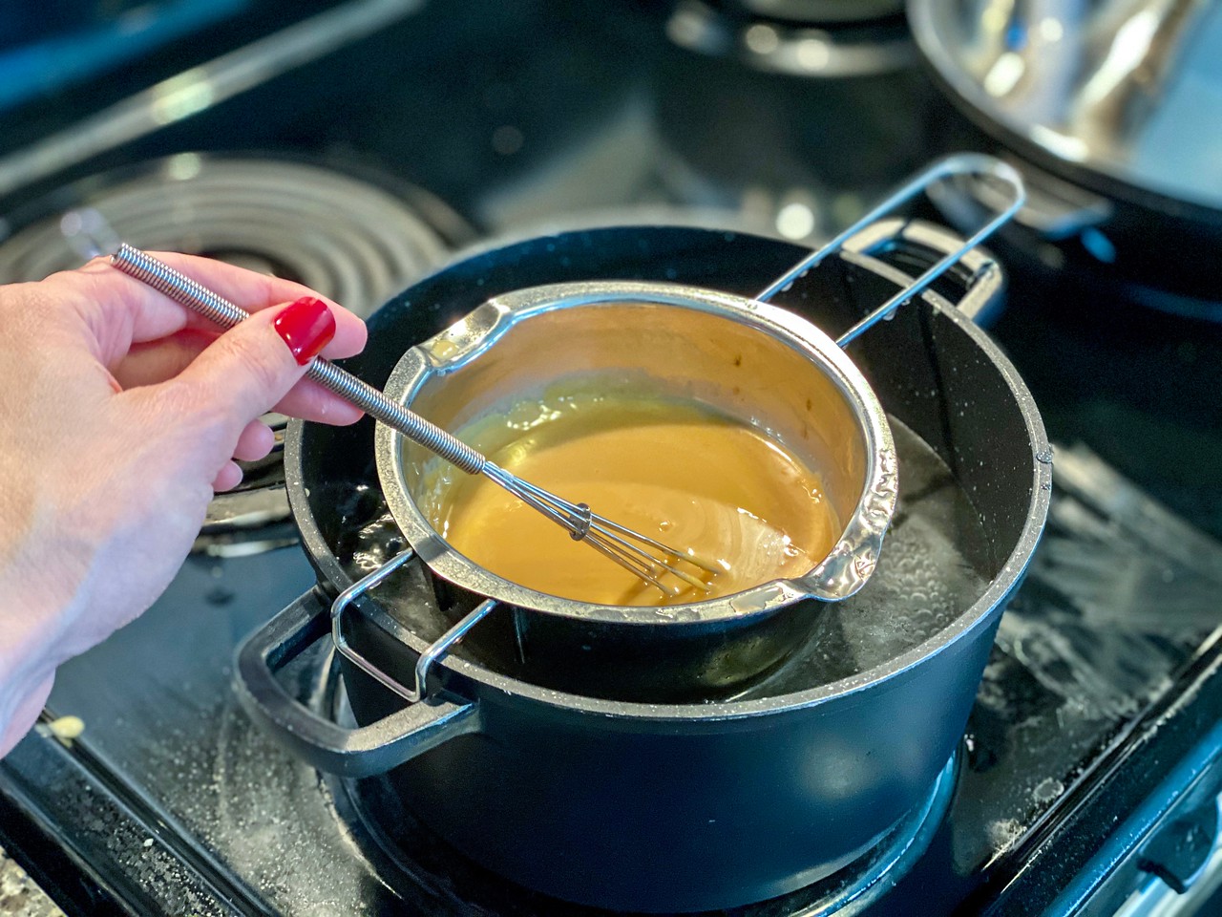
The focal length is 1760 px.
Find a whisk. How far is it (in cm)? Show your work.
Position in the image: (443, 444)
Endpoints: (115, 253), (706, 590)
Size in the image = √((706 − 115)² + (590 − 253)²) = 680 px
Real size ≈ 17.1 cm
Distance from the camera = focal length × real size / size in the image = 1760 × 17.1 / 680 = 44.3 cm
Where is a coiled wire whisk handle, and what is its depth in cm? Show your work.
Position in the image: (315, 371)
Endpoints: (117, 253), (484, 466)
Size in the image = √((484 − 117)² + (466 − 253)²) = 424 px
Real size ≈ 10.2 cm
Distance from the camera = focal length × real size / size in the image = 1760 × 10.2 / 424 = 42.3 cm
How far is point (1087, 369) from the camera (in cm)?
63.1
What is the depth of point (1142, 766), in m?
0.48
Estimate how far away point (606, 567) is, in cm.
47.3
